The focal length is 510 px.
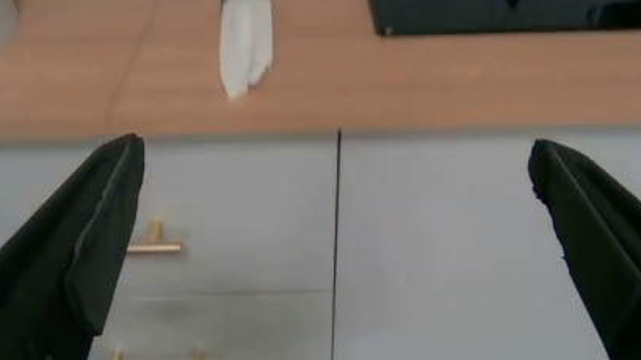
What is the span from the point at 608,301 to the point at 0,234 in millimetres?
466

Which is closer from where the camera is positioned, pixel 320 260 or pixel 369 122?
pixel 369 122

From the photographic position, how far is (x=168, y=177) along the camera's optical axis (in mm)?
381

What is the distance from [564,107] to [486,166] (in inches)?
2.65

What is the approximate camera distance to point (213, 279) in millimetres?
500

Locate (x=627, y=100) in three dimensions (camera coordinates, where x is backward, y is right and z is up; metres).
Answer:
(-0.362, 0.217, 0.056)

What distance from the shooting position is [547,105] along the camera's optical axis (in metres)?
0.359

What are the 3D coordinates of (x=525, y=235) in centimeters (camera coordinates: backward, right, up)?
(-46.8, 18.6, -5.0)

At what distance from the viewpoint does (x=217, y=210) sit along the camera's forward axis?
0.417m

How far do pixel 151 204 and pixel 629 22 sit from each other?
41.7cm

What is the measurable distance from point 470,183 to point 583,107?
0.096m

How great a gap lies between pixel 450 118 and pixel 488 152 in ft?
0.149

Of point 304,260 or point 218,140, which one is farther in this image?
point 304,260

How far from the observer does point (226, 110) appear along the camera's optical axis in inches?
13.81

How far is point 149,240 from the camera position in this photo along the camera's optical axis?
0.437 m

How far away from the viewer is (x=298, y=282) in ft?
1.689

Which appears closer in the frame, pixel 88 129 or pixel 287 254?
pixel 88 129

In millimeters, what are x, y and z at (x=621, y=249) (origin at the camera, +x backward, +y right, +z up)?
(-91, 53, -12)

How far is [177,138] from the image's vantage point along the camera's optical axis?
0.349 meters

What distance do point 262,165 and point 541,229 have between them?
0.260 metres

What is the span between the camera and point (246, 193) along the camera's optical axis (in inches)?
15.77
